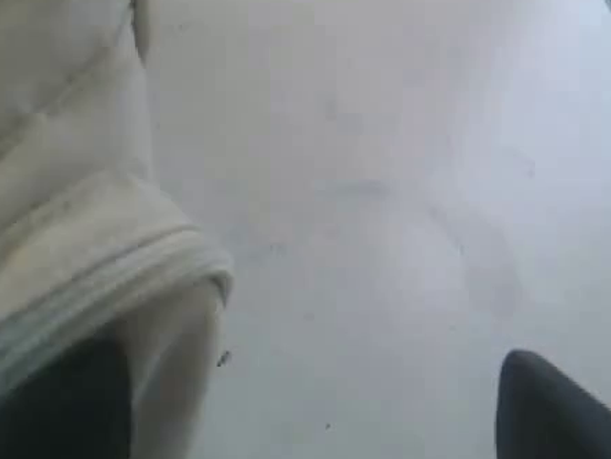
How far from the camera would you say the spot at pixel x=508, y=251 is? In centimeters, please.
Estimated at 31.1 centimeters.
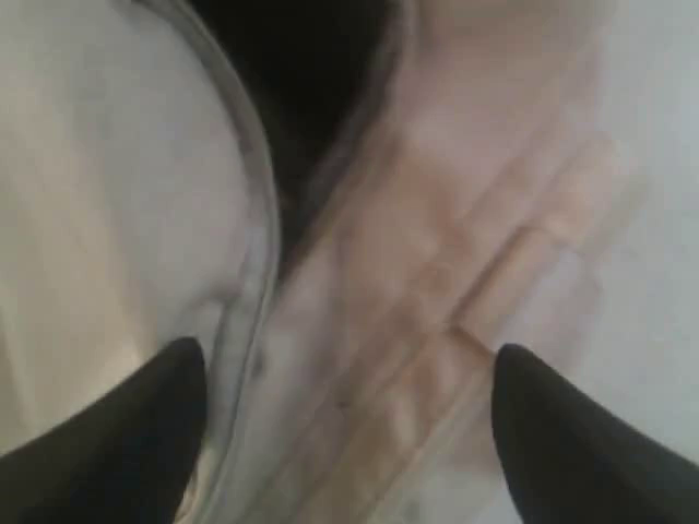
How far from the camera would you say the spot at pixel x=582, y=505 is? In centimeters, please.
Estimated at 8.0 centimeters.
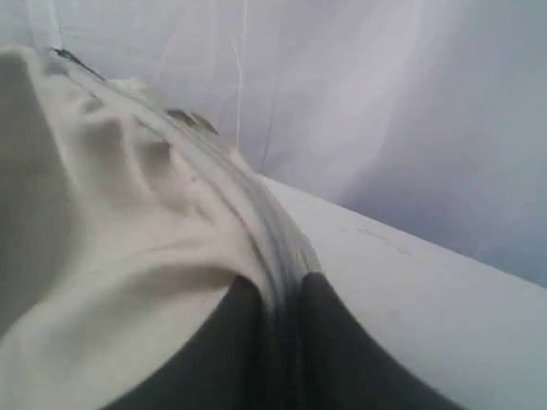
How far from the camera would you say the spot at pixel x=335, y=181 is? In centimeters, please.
Estimated at 61.8 centimeters.
